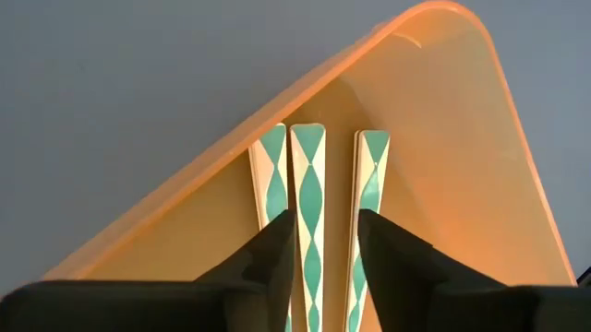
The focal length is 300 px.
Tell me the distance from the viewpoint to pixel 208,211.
13.3 cm
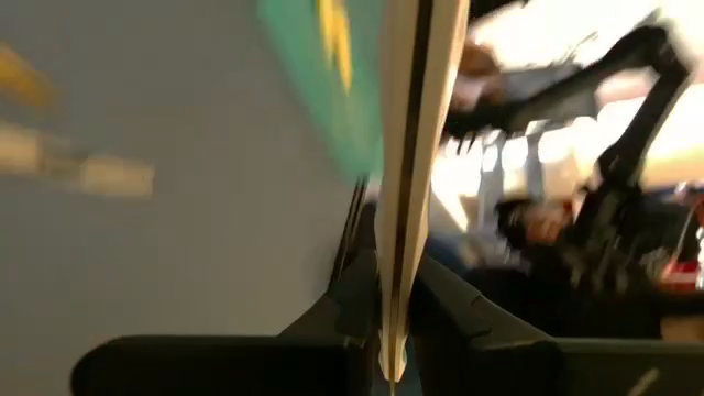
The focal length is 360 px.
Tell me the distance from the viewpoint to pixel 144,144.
26.9 cm
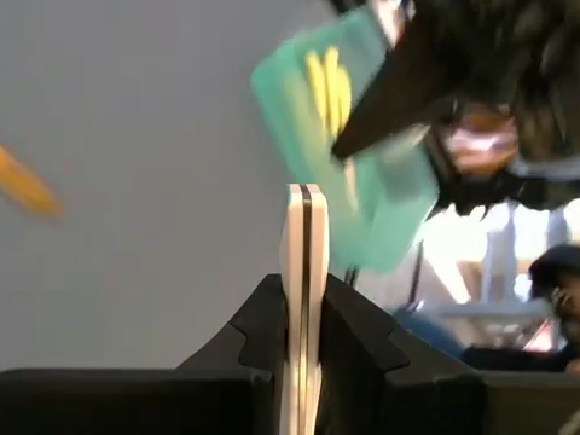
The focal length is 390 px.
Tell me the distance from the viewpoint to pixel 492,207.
74.3 cm
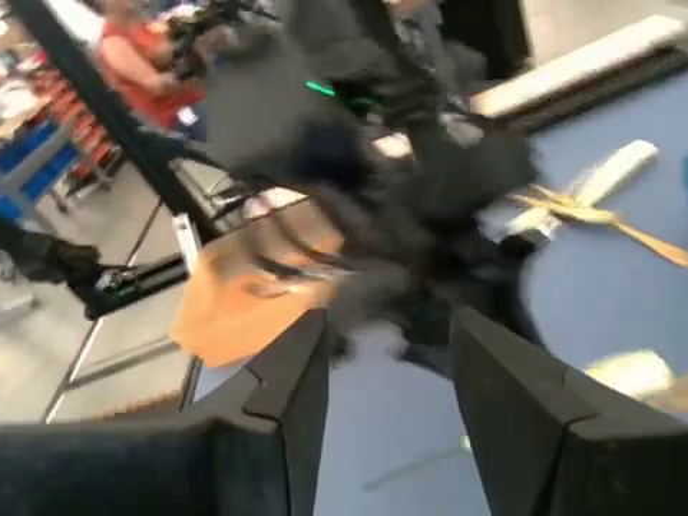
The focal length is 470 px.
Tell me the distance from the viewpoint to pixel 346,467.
38.1 cm
